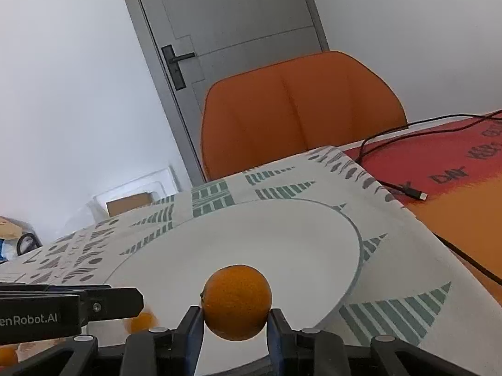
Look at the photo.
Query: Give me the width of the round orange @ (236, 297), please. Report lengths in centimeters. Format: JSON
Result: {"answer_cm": 2.8}
